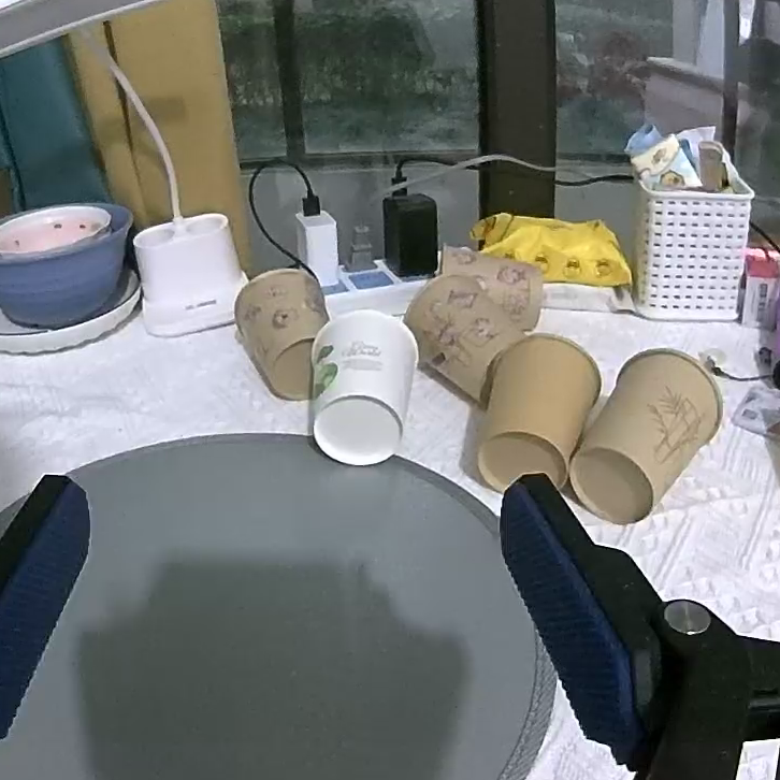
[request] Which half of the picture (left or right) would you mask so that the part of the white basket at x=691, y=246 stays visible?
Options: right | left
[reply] left
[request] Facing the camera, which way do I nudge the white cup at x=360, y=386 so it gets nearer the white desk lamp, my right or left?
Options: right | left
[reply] right
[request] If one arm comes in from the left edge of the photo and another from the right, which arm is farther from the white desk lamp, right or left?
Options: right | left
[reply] right
